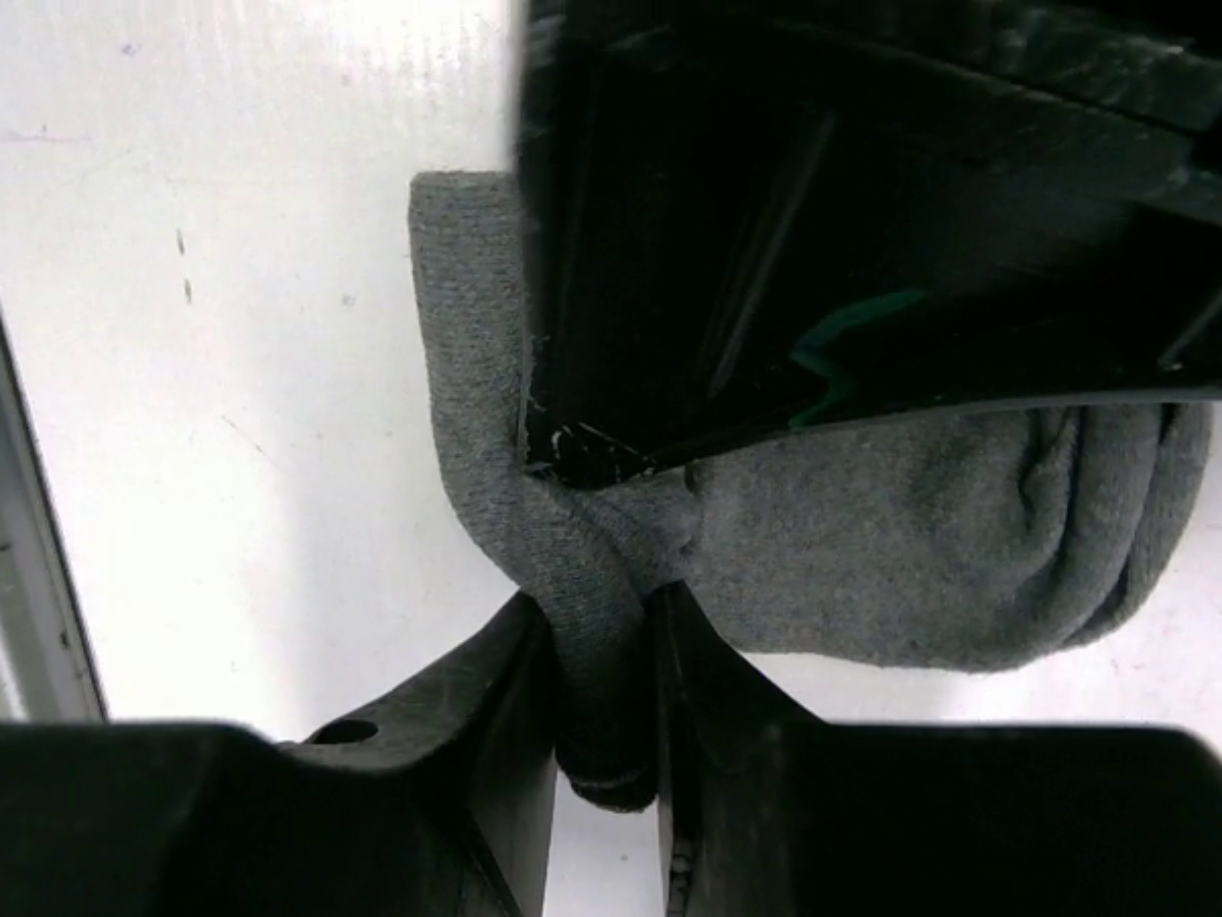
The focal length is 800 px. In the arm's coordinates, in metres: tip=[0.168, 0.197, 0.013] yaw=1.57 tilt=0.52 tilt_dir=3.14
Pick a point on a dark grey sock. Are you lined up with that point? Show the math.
Dark grey sock: pixel (983, 539)
Going straight down, the gripper lands at: (607, 583)
Gap right in the picture ≈ 0.070 m
Gap up in the picture ≈ 0.008 m
Picture right, in the arm's axes = (cos(yaw), sin(yaw)) = (cos(1.57), sin(1.57)) = (0.001, 1.000)
Picture up, in the arm's axes = (-sin(yaw), cos(yaw)) = (-1.000, 0.001)
Move = gap right × picture right + gap up × picture up = 0.070 × (0.001, 1.000) + 0.008 × (-1.000, 0.001) = (-0.008, 0.070) m
Goal = tip + move = (0.168, 0.197) + (-0.008, 0.070) = (0.160, 0.267) m
Length of the move = √((-0.008)² + 0.070²) = 0.070 m
Lined up (within 0.02 m)? 0.070 ≥ 0.02, so no
